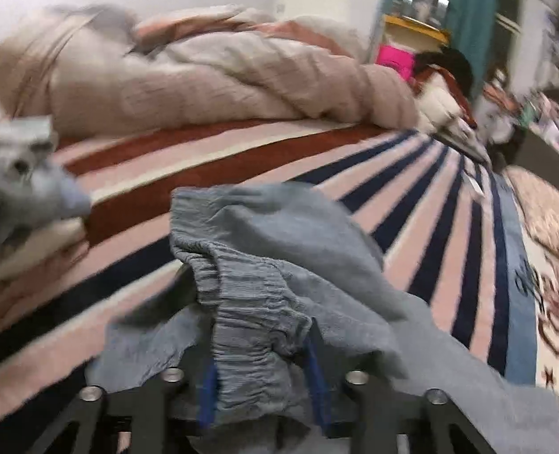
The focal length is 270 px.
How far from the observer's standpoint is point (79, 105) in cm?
35.6

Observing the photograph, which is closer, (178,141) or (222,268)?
(222,268)

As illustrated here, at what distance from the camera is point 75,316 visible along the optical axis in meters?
0.160

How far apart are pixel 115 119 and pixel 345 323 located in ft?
1.558

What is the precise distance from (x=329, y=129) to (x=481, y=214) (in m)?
0.421

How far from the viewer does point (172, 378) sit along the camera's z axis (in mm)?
71

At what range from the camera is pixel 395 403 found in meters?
0.060

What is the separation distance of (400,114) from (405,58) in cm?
184.7

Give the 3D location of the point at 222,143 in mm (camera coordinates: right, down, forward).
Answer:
(-97, -148, 457)

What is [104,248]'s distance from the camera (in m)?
0.221

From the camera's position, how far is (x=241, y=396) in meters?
0.096

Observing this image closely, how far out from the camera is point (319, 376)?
7.7 centimetres

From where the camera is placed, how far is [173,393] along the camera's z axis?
0.065 metres

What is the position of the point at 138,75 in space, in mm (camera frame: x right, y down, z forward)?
(-235, -272, 378)

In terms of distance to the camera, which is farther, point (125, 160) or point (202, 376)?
point (125, 160)

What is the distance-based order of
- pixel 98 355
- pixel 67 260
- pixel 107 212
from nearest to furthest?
pixel 98 355 < pixel 67 260 < pixel 107 212

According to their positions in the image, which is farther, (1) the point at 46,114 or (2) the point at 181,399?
(1) the point at 46,114

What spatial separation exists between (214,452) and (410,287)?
9.67 inches

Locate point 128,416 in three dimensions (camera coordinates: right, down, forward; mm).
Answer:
(-42, 52, 54)

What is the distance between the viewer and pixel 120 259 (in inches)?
8.50

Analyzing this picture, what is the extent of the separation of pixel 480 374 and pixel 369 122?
76.6 centimetres

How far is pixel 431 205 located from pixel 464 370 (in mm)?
351

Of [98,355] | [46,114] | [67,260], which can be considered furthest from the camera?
[46,114]
